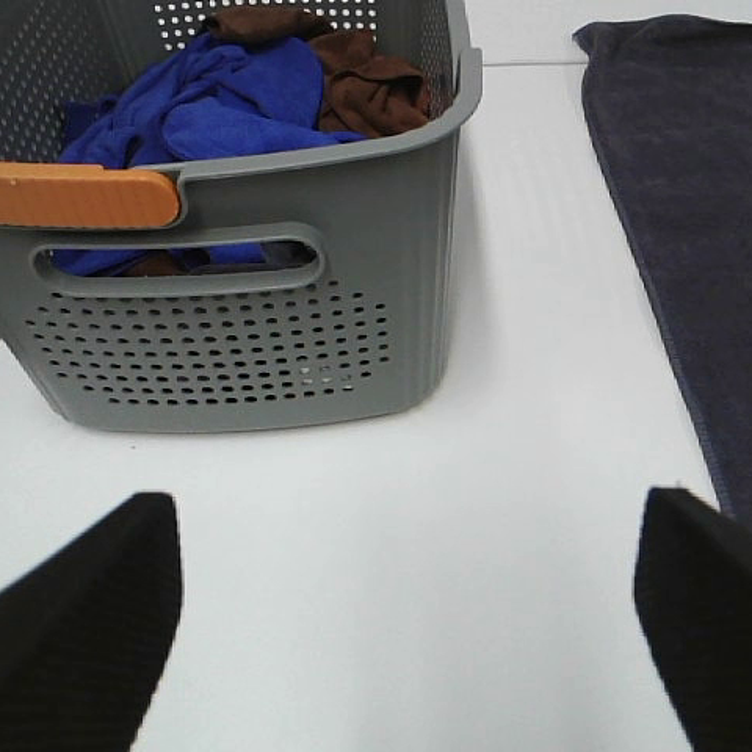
Prompt: Is the orange handle at (x=43, y=191) right of the gripper or left of it?
Response: left

Prompt: What depth does the camera see the basket at (x=246, y=336) at? Round it.
Response: around 37 centimeters

Prompt: After a 8 centimeters push forward along its pointing axis, is the end effector still shy of the orange handle at (x=43, y=191)? Return a boolean.
Response: true

Prompt: According to the camera on the gripper, do we move up or down to point at the orange handle at (x=43, y=191)?
Response: up

Prompt: Which direction and how far sideways to align the fingertips with the basket at (x=246, y=336)? Round it.
Response: left: 7 centimeters

